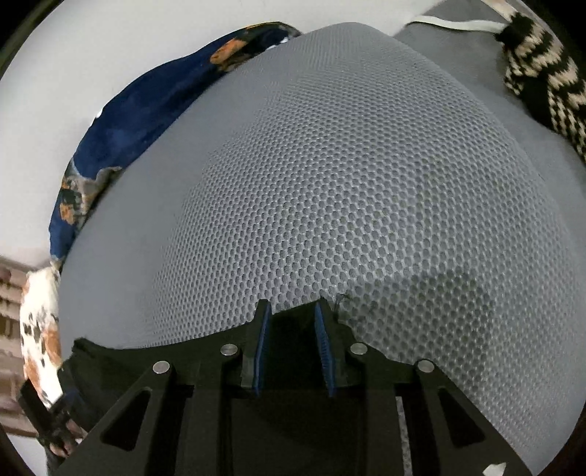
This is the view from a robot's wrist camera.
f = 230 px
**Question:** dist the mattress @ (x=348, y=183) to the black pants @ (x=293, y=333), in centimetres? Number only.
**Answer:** 10.7

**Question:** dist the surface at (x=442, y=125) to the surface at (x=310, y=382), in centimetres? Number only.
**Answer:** 20.8

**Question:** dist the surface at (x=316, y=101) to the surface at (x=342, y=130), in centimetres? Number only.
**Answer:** 5.3

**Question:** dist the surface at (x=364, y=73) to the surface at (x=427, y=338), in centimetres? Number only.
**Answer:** 24.2

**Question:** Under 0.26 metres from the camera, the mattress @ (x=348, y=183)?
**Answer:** Yep

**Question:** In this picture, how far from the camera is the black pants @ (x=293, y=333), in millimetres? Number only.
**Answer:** 132

